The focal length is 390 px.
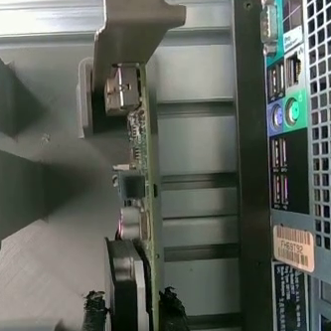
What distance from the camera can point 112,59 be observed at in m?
0.123

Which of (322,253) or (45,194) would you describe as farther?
(45,194)

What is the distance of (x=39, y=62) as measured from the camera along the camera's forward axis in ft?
0.683

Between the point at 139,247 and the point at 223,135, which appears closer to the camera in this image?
the point at 139,247

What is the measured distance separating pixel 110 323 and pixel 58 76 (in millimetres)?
134

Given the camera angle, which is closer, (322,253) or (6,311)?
(322,253)

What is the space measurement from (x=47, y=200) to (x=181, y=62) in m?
0.105

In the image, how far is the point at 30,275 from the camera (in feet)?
0.655

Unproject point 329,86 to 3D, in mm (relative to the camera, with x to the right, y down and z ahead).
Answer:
(61, -30, 158)

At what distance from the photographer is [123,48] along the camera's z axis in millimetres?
114

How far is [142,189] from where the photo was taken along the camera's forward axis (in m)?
0.138

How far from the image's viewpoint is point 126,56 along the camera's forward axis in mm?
121

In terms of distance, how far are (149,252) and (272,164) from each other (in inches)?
3.65

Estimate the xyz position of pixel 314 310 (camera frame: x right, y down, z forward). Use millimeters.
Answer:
(76, 74, 205)

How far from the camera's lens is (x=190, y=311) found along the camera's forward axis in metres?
0.217

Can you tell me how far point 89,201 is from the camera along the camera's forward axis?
0.679 feet

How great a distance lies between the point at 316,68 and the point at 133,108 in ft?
0.253

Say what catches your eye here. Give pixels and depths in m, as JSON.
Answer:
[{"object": "gpu", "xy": [140, 198], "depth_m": 0.141}]
